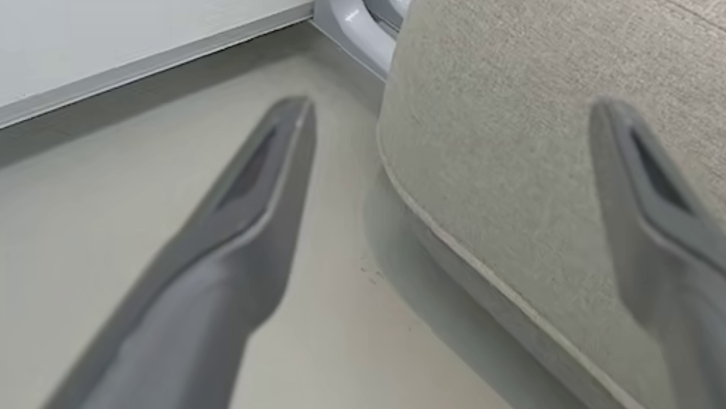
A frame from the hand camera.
Operator: Is pixel (502, 150) or pixel (42, 263) the nearer one? Format: JSON
Robot: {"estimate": "pixel (502, 150)"}
Operator: Tell me how far into the scene pixel (584, 305) sits, measured from the camera. Give it in cm. Format: JSON
Robot: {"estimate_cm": 40.7}
Operator: Quick one: depth of pixel (193, 147)? Give it in cm. Format: JSON
Robot: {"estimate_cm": 68.4}
Operator: Measure the straight-line distance from pixel (193, 147) to pixel (584, 305). Give it in cm. Format: JSON
Robot: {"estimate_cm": 42.2}
Operator: is the camera less than 20 centimeters away from pixel (721, 279)
Format: JSON
Robot: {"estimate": true}
Operator: For this image, determine the depth of pixel (692, 243). Give it in cm. Format: JSON
Robot: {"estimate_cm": 8.9}
Operator: Looking at this photo, what's the depth of pixel (518, 272)? Give it in cm. Format: JSON
Robot: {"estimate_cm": 44.1}
Operator: What is the Euclidean distance between pixel (721, 279) and pixel (42, 263)? Give it in cm. Format: JSON
Robot: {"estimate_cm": 58.0}
